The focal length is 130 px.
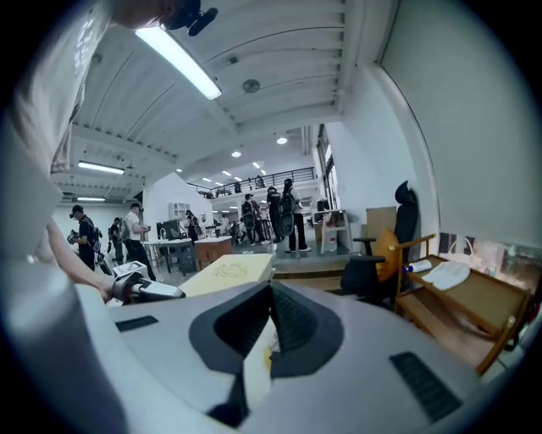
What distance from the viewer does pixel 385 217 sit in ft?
3.780

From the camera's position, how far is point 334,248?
89.22 inches

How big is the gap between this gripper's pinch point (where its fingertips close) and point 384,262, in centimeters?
102.6

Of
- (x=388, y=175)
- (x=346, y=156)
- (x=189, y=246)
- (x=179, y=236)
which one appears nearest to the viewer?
(x=388, y=175)

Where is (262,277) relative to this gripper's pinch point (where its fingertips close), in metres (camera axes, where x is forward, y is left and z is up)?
(0.152, 0.018, -0.077)

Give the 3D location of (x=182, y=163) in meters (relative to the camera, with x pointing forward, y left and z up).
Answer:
(2.635, 2.281, 1.357)

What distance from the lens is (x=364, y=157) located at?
4.803ft

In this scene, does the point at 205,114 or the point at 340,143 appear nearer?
the point at 205,114

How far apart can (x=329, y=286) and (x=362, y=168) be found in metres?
1.736

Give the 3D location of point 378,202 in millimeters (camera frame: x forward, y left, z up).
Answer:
(1316, -1309, 191)

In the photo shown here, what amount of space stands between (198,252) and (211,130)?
7.920 feet

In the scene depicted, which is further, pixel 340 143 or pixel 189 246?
pixel 189 246

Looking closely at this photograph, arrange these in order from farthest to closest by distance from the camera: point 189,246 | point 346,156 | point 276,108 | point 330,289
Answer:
point 189,246 → point 346,156 → point 276,108 → point 330,289

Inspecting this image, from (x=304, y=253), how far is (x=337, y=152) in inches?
94.36

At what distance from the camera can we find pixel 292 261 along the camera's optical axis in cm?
213.1

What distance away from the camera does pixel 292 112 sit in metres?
1.922

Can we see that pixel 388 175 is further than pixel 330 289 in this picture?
No

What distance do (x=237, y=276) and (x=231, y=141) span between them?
106.54 inches

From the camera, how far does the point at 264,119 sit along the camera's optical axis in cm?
205.2

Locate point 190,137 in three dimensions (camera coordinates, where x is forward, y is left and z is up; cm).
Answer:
(214.4, 177.1, 168.7)

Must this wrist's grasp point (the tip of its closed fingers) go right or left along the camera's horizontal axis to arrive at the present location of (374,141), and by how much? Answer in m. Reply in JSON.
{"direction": "right", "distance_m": 1.188}

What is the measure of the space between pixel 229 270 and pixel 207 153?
2993 mm

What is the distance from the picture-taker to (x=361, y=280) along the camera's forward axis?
0.840m

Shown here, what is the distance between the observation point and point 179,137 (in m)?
2.040

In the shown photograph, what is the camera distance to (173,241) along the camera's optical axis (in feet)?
8.476

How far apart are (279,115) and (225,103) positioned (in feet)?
3.211

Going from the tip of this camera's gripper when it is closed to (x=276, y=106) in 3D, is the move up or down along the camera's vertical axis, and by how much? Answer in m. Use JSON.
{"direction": "up", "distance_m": 1.988}
